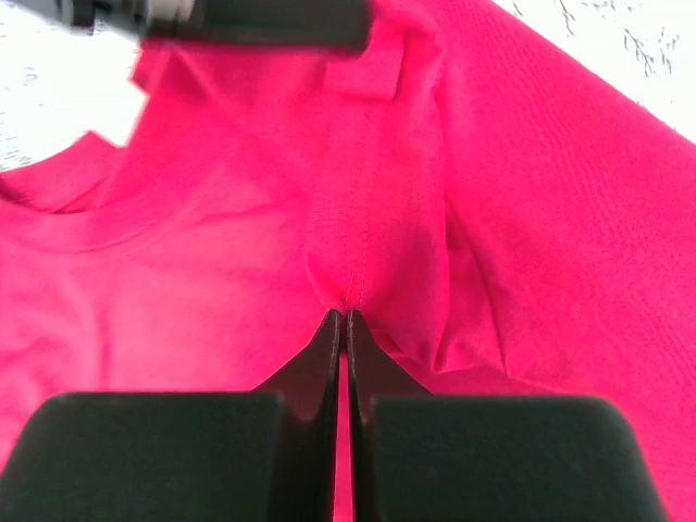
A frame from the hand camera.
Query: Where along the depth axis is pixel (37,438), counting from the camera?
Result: It's roughly 1.3 in from the lens.
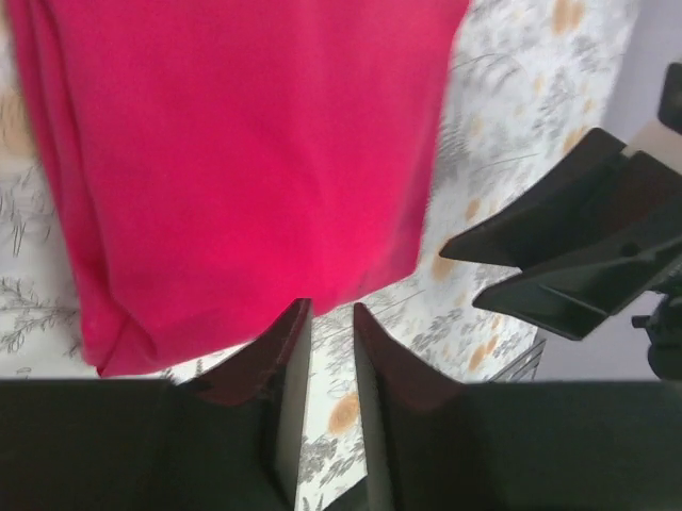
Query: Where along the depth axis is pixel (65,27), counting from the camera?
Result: It's roughly 5.4 in from the lens.
